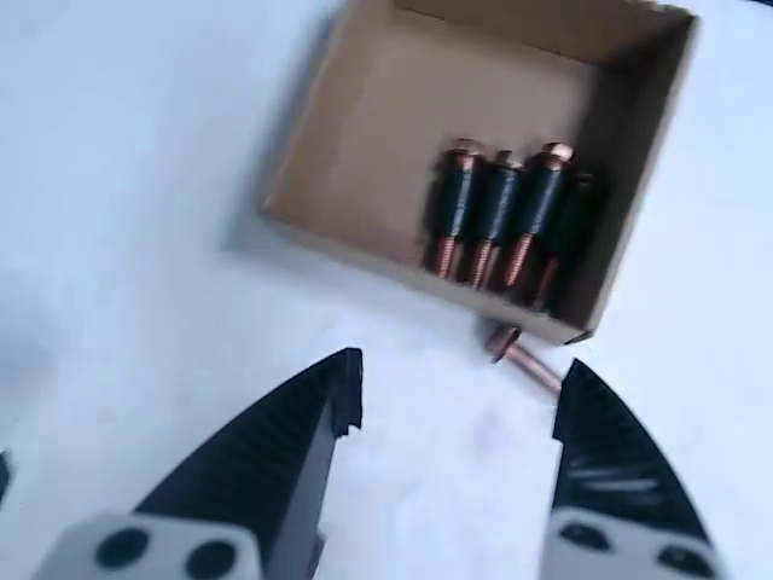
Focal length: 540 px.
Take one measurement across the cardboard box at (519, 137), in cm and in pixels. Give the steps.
Physical span ~ 15.3 cm
Edge pixels: (323, 60), (646, 187)
Span in pixels = sqrt((646 - 323)**2 + (187 - 60)**2) = 347 px
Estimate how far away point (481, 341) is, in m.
0.272
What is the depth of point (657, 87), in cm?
25.2
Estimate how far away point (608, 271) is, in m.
0.219
